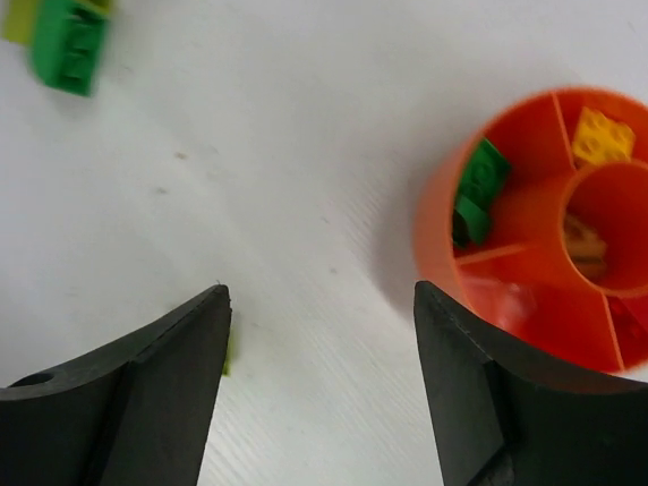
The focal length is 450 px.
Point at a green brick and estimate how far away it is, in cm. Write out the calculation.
Pixel: (69, 31)
Opposite edges: (55, 86), (76, 1)
Span in the image = sqrt((76 - 55)^2 + (86 - 1)^2) = 88 px
Physical span ≈ 5.2 cm
Distance from the camera = focal length * physical span / span in the image = 450 * 5.2 / 88 = 26.6 cm
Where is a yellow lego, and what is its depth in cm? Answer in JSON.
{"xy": [603, 141], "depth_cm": 24.5}
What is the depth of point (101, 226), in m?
0.29
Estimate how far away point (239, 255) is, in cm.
30.1
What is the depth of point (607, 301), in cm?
23.5
